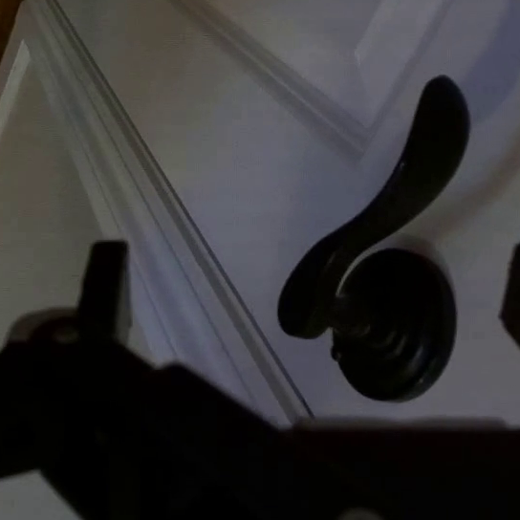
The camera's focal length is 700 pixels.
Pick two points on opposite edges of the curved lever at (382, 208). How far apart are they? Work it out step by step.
True size ≈ 11.0 cm
Edge pixels: (292, 335), (463, 96)
Size in pixels = sqrt((463 - 292)^2 + (335 - 96)^2) = 294 px
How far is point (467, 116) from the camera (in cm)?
24.3
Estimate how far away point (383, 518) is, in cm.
7.4
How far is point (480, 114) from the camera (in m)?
0.295
